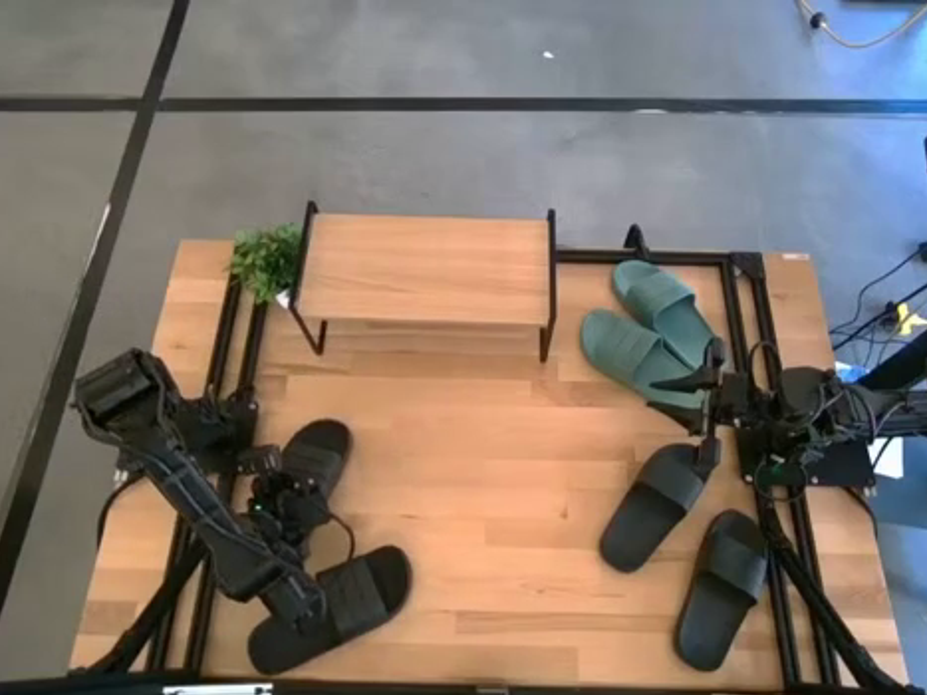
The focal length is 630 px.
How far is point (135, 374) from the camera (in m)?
0.666
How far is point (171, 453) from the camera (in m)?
0.652
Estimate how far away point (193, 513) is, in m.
0.677
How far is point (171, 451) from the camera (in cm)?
65.1
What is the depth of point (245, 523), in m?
0.734
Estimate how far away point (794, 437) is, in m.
0.910
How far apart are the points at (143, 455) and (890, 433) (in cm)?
98.5
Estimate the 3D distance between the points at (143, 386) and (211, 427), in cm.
24.2
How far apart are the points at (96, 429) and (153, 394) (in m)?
0.065
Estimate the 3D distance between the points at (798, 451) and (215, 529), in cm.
78.2
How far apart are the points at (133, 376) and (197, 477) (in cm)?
12.6
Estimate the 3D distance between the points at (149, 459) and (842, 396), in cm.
84.8
